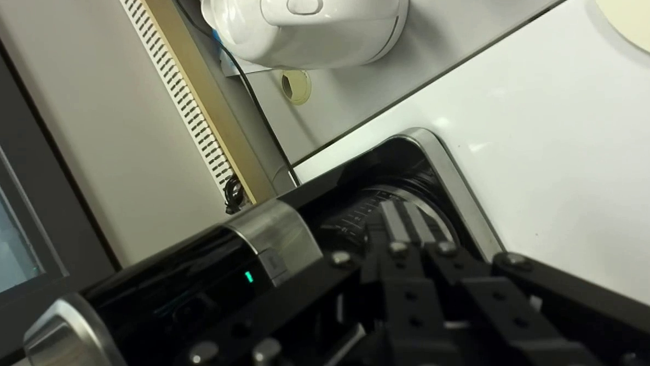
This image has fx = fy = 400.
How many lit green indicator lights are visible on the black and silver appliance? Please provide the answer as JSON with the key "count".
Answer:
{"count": 1}
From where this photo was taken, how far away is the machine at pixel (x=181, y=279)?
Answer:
198 millimetres
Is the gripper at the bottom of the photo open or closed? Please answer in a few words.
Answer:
Closed
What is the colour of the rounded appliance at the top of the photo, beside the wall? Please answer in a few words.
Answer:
White
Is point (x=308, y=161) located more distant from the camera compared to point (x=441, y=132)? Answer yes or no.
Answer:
Yes
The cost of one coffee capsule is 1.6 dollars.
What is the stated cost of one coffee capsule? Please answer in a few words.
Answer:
1.6 dollars
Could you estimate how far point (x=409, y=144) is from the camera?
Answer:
395 millimetres
